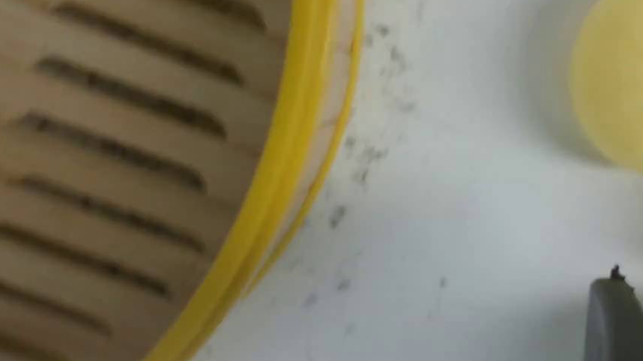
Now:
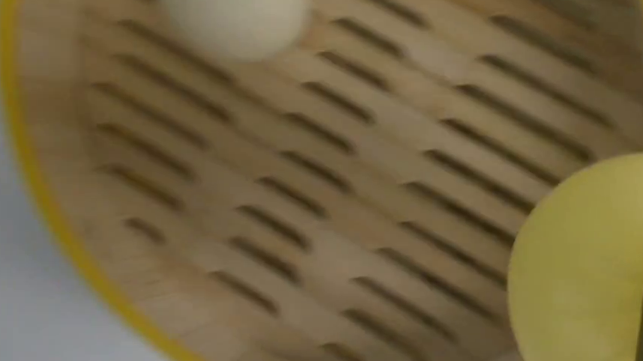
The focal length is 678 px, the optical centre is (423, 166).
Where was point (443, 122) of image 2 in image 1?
[58, 13]
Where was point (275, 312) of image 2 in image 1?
out of view
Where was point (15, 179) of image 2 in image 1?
out of view
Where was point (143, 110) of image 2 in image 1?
out of view
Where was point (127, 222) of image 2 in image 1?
out of view
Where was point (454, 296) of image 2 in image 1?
[131, 251]
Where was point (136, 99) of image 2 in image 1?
out of view
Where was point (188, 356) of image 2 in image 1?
out of view
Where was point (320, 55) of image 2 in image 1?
out of view
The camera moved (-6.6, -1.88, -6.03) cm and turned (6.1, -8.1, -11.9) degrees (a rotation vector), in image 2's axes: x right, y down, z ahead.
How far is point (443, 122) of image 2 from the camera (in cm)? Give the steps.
In image 1: (58, 13)
Lens distortion: small
Corrected for the turn = (58, 13) rotated by (-6.1, 8.1, 11.9) degrees = (208, 37)
Shift in x = 208 - 443 = -235 px
Pixels from centre = 208 - 423 = -215 px
Depth = (focal length · move right - pixels from centre · move ahead) / shift = (678 · (-6.6) - (-215) · (-6.03)) / (-235) = (-4474.8 - 1296.45) / (-235) = -5771.25 / (-235) = 24.6 cm
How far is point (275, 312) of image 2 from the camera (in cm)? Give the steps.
In image 1: out of view, so can't triangulate
Depth by eye ≈ 25.0 cm
